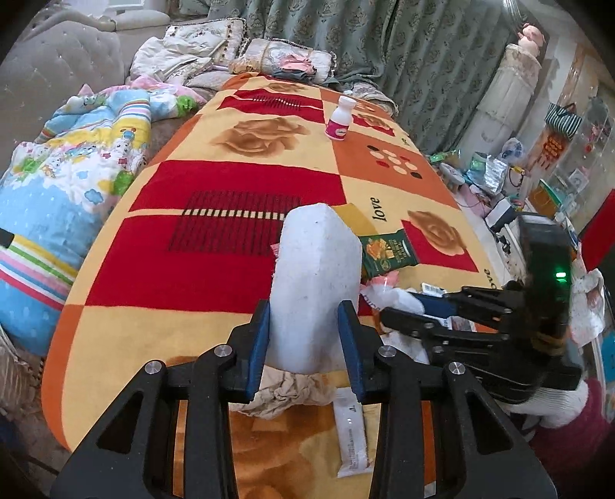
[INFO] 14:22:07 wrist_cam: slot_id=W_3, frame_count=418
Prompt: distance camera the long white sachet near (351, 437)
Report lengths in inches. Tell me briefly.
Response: The long white sachet near (351, 437) lies at roughly 5.7 inches from the camera.

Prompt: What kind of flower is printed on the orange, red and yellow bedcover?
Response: Brownish roses

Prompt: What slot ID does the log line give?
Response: The slot ID is W_3.

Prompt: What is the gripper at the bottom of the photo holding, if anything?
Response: It is holding a white, rounded object with a faceted surface.

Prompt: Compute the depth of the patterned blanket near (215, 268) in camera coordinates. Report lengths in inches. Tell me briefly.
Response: Measured from the camera, the patterned blanket near (215, 268) is 9.2 inches away.

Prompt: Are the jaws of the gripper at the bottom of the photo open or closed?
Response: The jaws are partly open, with a gap between the two fingers.

